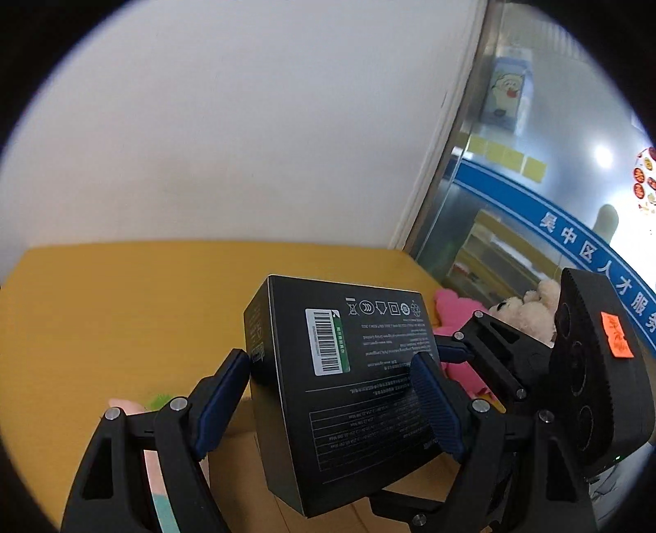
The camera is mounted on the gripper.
Locate the yellow table with one point.
Answer:
x=124, y=295
Find a black box. Give the pixel, then the depth in m.
Answer:
x=348, y=381, 0.101 m
